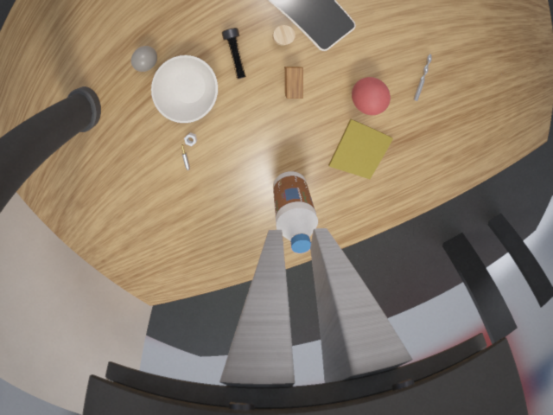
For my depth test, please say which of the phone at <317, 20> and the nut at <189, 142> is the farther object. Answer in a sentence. Of the phone at <317, 20> and the nut at <189, 142>, the one with the larger depth is the nut.
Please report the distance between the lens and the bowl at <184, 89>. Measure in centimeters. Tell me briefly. The depth of the bowl at <184, 89> is 30.2 cm.
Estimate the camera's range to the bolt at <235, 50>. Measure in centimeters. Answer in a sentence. In this image, the depth of the bolt at <235, 50> is roughly 26.2 cm.
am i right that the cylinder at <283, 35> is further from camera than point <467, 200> No.
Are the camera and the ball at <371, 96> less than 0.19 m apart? No.
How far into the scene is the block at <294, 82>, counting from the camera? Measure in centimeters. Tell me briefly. The block at <294, 82> is at a depth of 28.9 cm.
